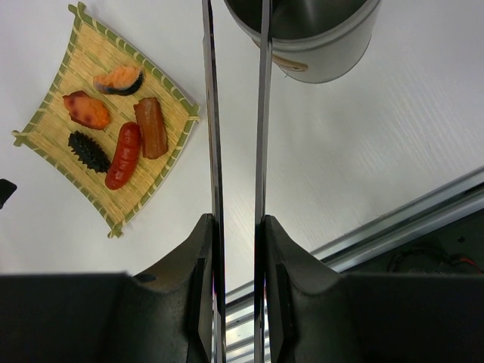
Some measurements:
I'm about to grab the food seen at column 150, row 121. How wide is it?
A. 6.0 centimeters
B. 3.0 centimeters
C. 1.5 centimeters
B. 3.0 centimeters
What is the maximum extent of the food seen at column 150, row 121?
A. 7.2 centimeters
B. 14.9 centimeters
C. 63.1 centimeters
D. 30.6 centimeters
A. 7.2 centimeters
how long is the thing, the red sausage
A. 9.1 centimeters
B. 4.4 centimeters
A. 9.1 centimeters
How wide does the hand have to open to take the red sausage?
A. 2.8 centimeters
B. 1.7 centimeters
A. 2.8 centimeters
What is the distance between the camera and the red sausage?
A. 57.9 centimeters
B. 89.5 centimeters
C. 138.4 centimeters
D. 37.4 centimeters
D. 37.4 centimeters
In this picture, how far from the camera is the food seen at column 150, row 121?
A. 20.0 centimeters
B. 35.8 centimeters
B. 35.8 centimeters
